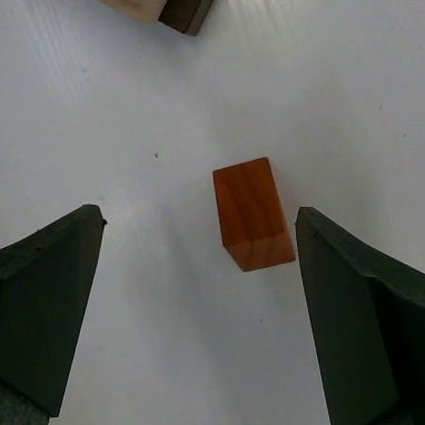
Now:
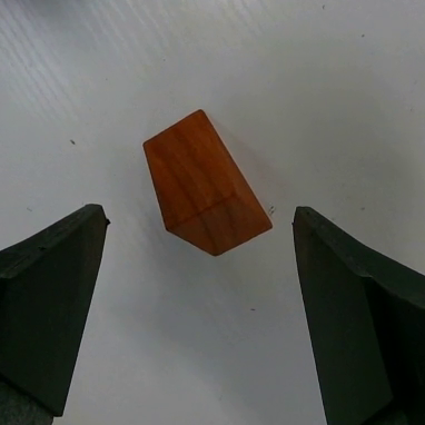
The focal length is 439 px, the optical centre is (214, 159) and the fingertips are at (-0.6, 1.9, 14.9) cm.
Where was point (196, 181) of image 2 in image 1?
[254, 213]
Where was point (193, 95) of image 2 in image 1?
[263, 144]
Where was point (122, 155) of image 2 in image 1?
[195, 176]
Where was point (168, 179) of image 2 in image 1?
[230, 206]
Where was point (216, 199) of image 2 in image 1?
[268, 231]
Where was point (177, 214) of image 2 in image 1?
[234, 235]
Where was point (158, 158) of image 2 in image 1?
[224, 186]
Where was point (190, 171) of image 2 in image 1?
[250, 204]
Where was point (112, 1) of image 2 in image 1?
[222, 58]
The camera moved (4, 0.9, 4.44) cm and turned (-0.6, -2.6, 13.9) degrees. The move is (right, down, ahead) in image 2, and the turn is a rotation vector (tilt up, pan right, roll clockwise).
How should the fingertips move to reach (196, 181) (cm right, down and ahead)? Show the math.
Same point in image 1: (254, 213)
Lens distortion: small
With the camera's turn undone = (254, 213) rotated by (0.6, 2.6, -13.9) degrees = (285, 195)
Parallax in x = 285 - 196 = 89 px
Pixels from centre = 285 - 214 = 71 px
Depth = (focal length × move right - pixels from centre × move ahead) / parallax = (439 × 4 - 71 × 4.44) / 89 = (1756 - 315.24) / 89 = 1440.76 / 89 = 16.2 cm
Right of the camera = (x - centre x) × depth / focal length = (196 - 214) × 16.2 / 439 = -0.7 cm
Down from the camera = (y - centre y) × depth / focal length = (181 - 159) × 16.2 / 439 = 0.8 cm
From the fingertips = (right, down, depth) - fingertips = (-0.7, 0.8, 16.2) - (-0.6, 1.9, 14.9) = (-0.1, -1.1, 1.3) cm
Is that point where the fingertips would close? no
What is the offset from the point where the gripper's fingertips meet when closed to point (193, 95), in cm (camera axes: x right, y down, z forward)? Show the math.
Same point in image 1: (263, 144)
Lens distortion: small
With the camera's turn undone = (263, 144) rotated by (0.6, 2.6, -13.9) degrees = (277, 126)
Parallax in x = 277 - 193 = 84 px
Pixels from centre = 277 - 214 = 63 px
Depth = (focal length × move right - pixels from centre × move ahead) / parallax = (439 × 4 - 63 × 4.44) / 84 = (1756 - 279.72) / 84 = 1476.28 / 84 = 17.6 cm
Right of the camera = (x - centre x) × depth / focal length = (193 - 214) × 17.6 / 439 = -0.8 cm
Down from the camera = (y - centre y) × depth / focal length = (95 - 159) × 17.6 / 439 = -2.6 cm
From the fingertips = (right, down, depth) - fingertips = (-0.8, -2.6, 17.6) - (-0.6, 1.9, 14.9) = (-0.2, -4.5, 2.7) cm
Is that point where the fingertips would close? no
